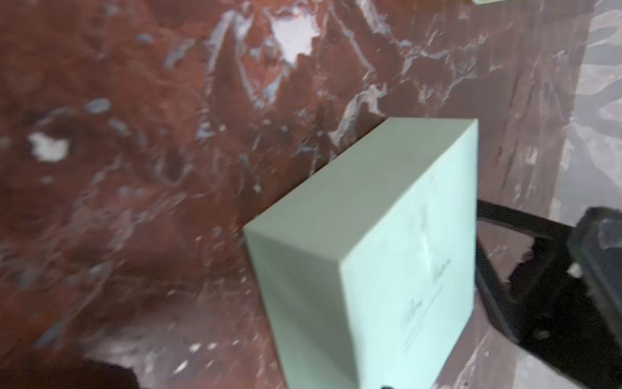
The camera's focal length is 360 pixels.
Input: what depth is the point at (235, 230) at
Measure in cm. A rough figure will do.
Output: It's roughly 11 centimeters from the lens.
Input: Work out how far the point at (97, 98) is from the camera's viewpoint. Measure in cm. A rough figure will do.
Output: That's 7 centimeters.
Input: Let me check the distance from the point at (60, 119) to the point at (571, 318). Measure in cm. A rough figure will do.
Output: About 24 centimeters, straight-line.
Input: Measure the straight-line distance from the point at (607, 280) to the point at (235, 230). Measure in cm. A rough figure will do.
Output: I'd say 12 centimeters.
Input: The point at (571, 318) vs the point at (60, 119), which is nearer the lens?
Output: The point at (60, 119) is the nearer one.
